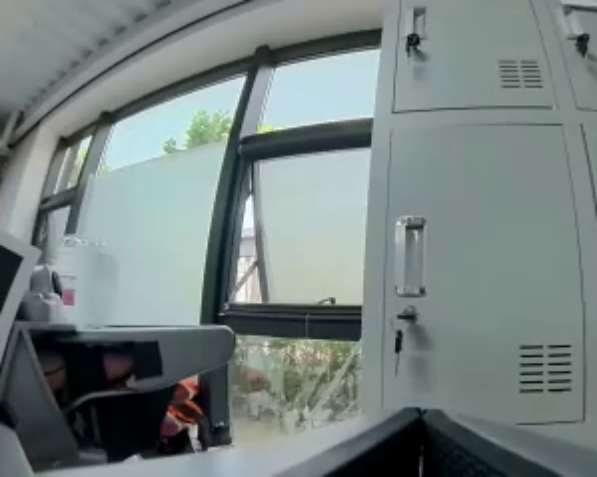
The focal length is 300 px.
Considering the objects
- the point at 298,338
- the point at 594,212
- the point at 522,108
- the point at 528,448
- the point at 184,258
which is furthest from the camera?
the point at 184,258

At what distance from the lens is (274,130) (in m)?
1.549

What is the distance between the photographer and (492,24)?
0.383 meters

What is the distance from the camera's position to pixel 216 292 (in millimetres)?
1390

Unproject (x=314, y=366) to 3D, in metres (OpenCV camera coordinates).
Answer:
(0.040, 0.493, 1.148)

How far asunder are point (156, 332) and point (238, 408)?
1354 millimetres

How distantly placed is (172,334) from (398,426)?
124 millimetres

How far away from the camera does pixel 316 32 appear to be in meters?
1.571

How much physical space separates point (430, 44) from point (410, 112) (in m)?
0.146

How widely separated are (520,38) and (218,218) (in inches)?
52.13

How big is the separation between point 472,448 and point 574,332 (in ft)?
1.040

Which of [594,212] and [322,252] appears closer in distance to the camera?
[594,212]

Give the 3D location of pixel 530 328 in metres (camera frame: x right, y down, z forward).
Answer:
(0.256, 0.104, 0.263)

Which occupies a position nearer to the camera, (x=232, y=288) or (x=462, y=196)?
(x=462, y=196)

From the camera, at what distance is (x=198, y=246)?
155.9 centimetres

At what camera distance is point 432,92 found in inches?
15.75

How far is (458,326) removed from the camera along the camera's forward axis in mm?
309

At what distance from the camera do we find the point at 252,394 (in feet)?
4.164

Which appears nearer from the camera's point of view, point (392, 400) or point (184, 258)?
point (392, 400)

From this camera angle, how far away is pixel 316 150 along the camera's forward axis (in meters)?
1.434

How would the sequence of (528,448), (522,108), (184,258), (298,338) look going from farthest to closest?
(184,258) > (298,338) > (522,108) > (528,448)

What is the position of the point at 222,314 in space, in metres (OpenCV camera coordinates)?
(-0.338, 0.320, 1.367)

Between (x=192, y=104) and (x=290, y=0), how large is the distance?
855mm
